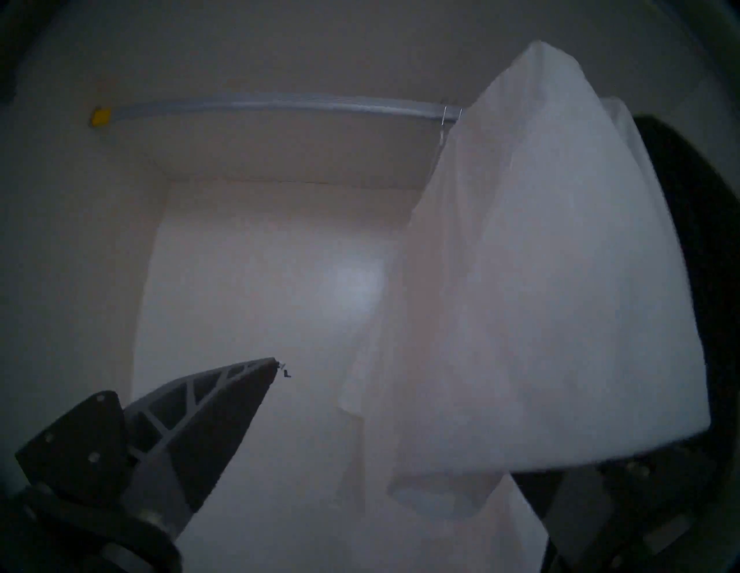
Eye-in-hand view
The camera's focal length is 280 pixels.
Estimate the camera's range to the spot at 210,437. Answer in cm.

7.1 centimeters

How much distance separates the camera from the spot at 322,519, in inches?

19.1 inches

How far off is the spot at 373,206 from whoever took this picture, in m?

0.625 meters

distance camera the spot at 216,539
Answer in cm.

46.4 centimeters

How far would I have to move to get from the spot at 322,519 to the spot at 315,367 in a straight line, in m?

0.297 meters

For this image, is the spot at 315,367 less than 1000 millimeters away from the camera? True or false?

true

